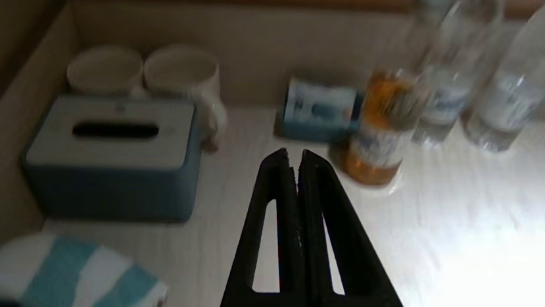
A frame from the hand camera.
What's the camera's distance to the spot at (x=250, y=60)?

Looks like 0.572m.

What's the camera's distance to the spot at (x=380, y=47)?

Looks like 0.559m.

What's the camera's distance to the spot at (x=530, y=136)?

Looks like 0.623m.

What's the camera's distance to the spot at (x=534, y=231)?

Looks like 0.499m.

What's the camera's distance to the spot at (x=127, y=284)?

Looks like 0.350m.

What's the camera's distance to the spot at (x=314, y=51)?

Looks like 0.565m.

